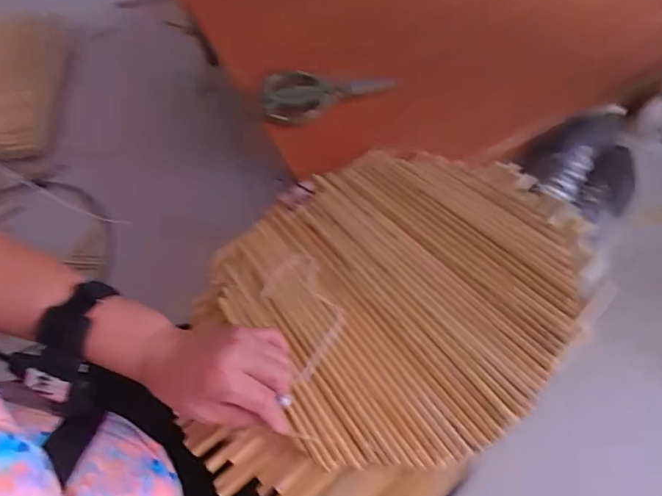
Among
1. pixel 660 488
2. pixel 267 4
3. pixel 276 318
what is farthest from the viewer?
pixel 267 4

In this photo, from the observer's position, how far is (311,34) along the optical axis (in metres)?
1.158

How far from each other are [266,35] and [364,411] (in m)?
1.196

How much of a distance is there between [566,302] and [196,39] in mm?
1060

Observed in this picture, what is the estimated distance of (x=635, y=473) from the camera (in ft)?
2.000

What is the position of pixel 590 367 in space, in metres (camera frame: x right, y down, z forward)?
(0.393, 0.180, 0.666)

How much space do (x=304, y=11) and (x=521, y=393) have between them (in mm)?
1055

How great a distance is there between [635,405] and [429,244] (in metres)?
0.457

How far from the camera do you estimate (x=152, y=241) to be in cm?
81.0

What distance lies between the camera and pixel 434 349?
0.400 meters

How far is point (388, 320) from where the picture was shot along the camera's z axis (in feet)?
1.399

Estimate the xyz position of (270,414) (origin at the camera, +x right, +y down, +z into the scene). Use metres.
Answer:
(-0.047, 0.131, 0.347)

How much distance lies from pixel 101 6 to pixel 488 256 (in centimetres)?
122.2

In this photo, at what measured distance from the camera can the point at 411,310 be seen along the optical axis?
42.8cm

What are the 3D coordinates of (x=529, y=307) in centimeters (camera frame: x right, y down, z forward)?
(17.8, 5.4, 39.6)

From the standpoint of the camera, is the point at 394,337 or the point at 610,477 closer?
the point at 394,337

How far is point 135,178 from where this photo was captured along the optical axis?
0.953 metres

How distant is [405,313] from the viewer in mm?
427

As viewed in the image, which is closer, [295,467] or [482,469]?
[295,467]

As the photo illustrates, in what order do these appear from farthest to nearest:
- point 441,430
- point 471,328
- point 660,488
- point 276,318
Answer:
1. point 660,488
2. point 276,318
3. point 471,328
4. point 441,430

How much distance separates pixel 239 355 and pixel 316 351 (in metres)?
0.083

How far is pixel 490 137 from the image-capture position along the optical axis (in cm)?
65.1

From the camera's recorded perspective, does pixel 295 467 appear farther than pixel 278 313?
No
